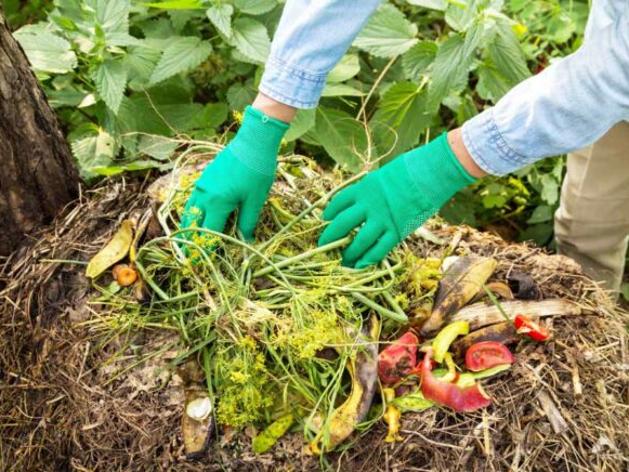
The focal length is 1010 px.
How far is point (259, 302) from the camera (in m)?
1.30
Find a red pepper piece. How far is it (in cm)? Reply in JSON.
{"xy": [450, 391], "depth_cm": 129.5}
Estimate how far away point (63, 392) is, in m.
1.36
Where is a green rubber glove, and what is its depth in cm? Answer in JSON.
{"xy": [393, 201], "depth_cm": 134.1}
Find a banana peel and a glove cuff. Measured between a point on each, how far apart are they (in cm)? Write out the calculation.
Banana peel: pixel (357, 393), depth ≈ 129.5 cm
Glove cuff: pixel (437, 171), depth ≈ 134.6 cm
Difference in the image plane ≈ 30.9 cm
Depth difference = 134.6 − 129.5 = 5.1 cm
Straight-line distance = √(difference in the image plane² + depth difference²) = √(30.9² + 5.1²) = 31.3 cm
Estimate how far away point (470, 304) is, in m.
1.43
